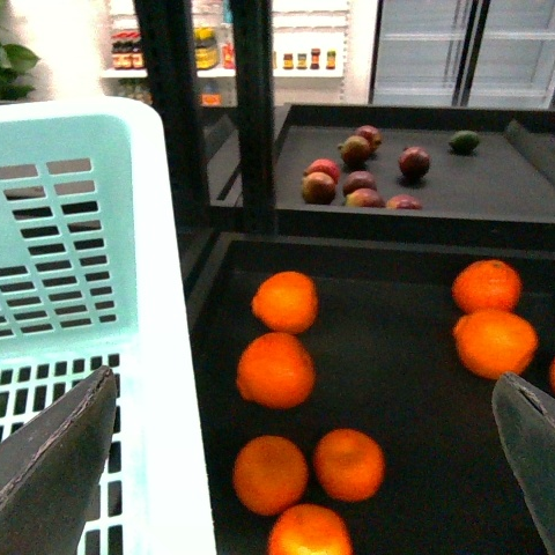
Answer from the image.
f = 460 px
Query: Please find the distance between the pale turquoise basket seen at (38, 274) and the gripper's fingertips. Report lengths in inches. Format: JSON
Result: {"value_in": 10.9}
